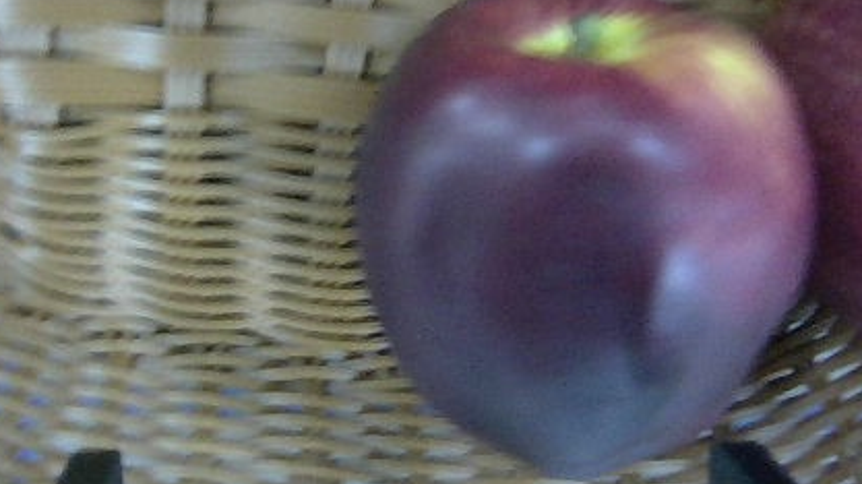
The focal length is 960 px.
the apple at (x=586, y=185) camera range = 147 mm
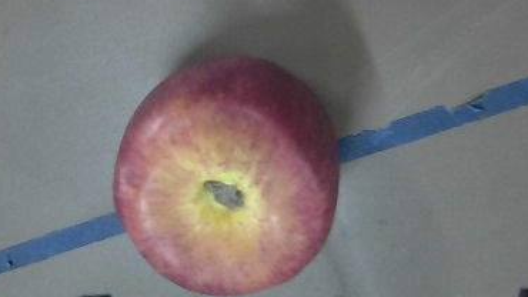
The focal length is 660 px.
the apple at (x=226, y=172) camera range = 194 mm
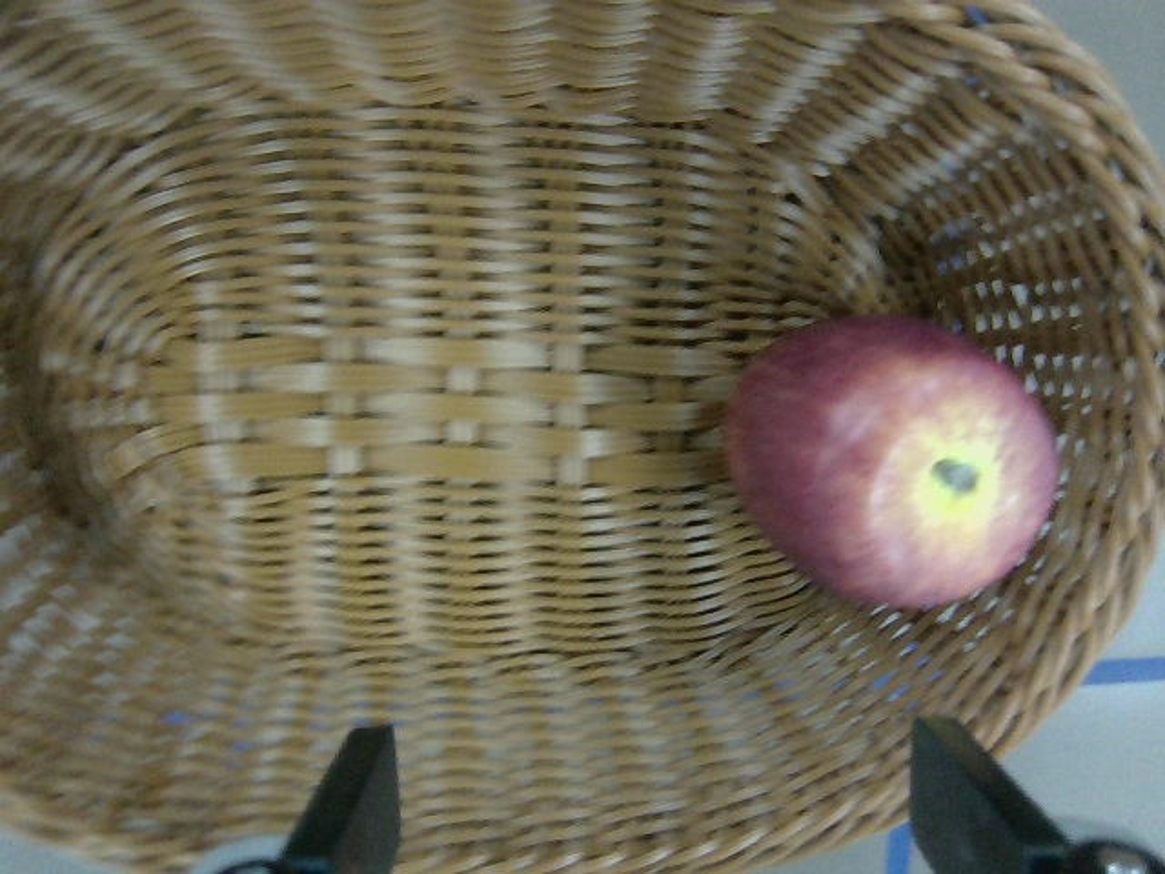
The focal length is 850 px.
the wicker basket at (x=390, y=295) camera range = 244 mm
